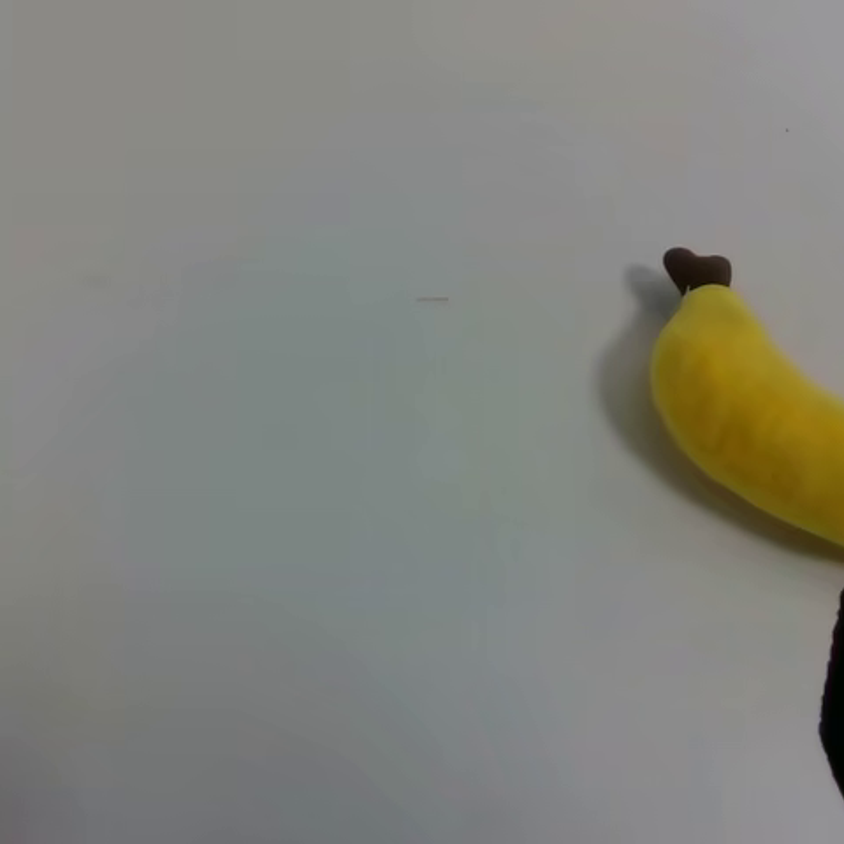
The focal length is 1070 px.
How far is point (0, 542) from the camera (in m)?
0.388
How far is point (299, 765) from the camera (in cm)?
34.9
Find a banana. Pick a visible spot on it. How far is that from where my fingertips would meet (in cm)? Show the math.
Where the fingertips would meet: pixel (387, 673), depth ≈ 12.0 cm
Banana: pixel (772, 422), depth ≈ 37.6 cm
Ahead = object depth - fingertip depth = 37.6 - 12.0 = 25.6 cm
Right of the fingertips ≈ 14.2 cm
Down from the fingertips ≈ -2.8 cm
Distance = √(ahead² + right² + down²) = √(25.6² + 14.2² + (-2.8)²) = 29.4 cm
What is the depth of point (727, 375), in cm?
38.7
